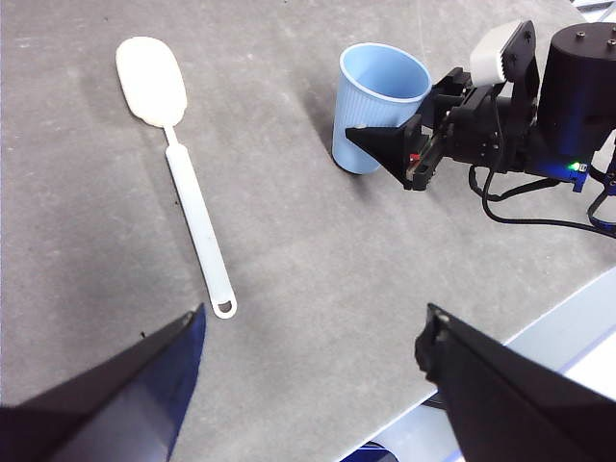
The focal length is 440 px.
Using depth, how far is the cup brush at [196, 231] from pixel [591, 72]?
31.2 centimetres.

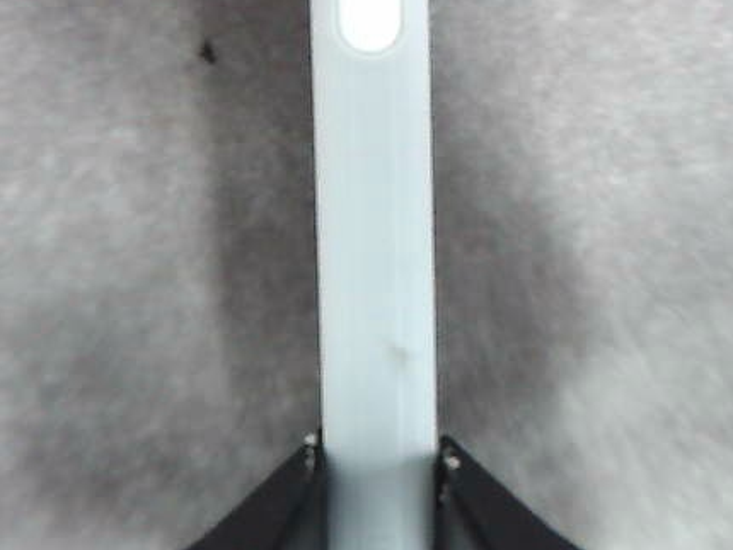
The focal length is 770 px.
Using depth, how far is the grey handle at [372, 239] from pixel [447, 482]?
3.7 centimetres.

